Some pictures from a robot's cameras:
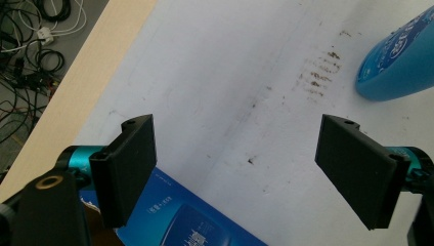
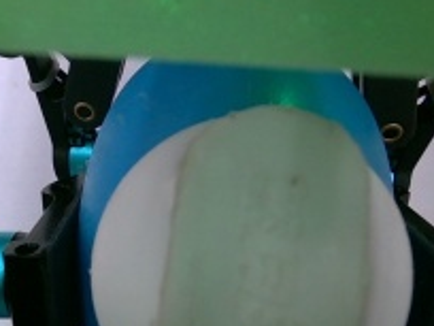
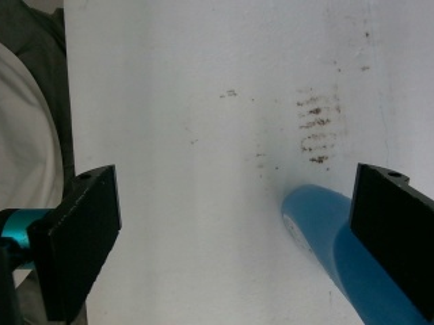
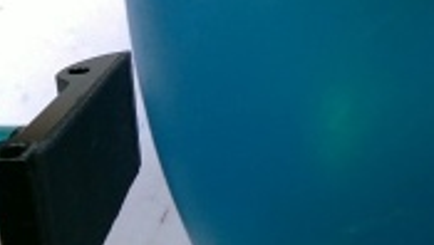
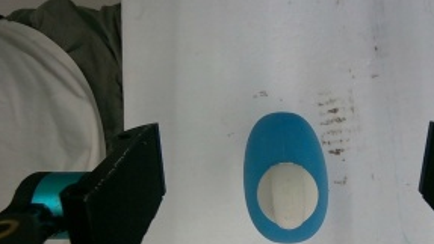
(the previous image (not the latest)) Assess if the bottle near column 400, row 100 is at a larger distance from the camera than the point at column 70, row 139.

no

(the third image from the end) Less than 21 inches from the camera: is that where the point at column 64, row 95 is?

yes

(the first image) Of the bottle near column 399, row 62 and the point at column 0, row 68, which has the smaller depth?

the bottle near column 399, row 62

